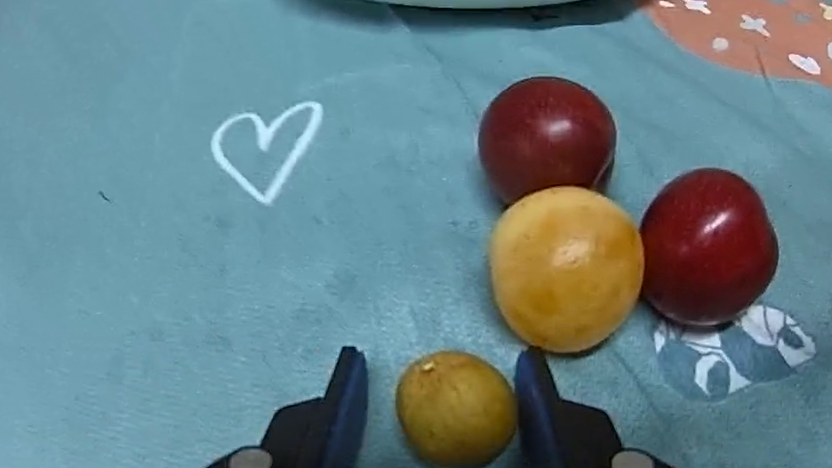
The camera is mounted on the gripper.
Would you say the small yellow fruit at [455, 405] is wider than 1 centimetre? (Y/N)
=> Y
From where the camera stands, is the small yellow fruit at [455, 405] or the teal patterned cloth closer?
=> The small yellow fruit
